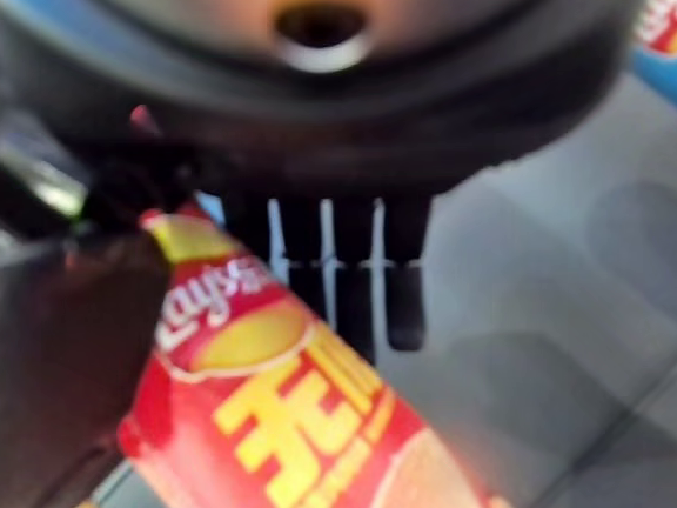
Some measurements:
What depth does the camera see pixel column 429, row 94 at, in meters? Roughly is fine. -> 0.05 m
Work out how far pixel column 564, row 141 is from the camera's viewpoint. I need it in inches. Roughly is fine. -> 10 in
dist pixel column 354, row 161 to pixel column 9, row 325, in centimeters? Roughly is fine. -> 6 cm
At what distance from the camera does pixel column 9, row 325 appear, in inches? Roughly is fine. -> 2 in
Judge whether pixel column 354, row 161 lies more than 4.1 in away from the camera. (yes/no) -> no
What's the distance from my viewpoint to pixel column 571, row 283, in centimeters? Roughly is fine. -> 23 cm
